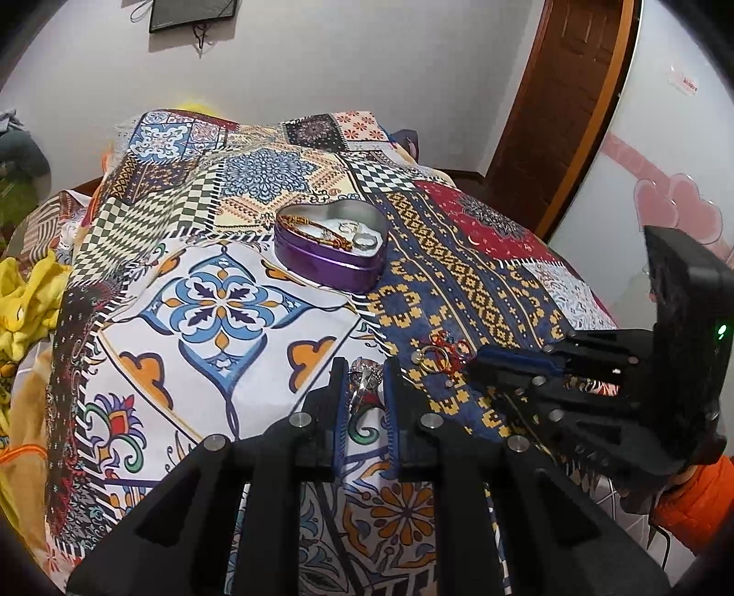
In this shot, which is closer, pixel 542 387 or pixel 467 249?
pixel 542 387

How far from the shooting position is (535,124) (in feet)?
4.61

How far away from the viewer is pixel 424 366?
17.8 centimetres

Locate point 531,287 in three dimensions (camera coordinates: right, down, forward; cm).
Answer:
(16.1, -0.8, 24.5)

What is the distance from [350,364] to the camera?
0.15 meters

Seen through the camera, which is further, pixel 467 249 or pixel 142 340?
pixel 467 249

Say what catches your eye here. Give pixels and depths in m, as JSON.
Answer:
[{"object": "silver sparkly trinket", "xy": [366, 372], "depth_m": 0.149}]

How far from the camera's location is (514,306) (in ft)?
0.74

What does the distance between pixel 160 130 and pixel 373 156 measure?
0.51 meters

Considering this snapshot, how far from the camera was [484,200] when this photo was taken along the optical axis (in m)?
1.91

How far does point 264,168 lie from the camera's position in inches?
12.43

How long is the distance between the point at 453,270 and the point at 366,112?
0.73 metres

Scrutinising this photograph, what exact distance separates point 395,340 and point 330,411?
0.364 feet

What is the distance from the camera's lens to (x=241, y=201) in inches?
10.71

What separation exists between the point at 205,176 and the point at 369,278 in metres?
0.25

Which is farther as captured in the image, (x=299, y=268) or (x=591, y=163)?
(x=591, y=163)

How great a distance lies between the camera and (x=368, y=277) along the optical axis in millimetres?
212

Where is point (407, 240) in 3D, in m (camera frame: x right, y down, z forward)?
(0.041, -0.057, 0.284)
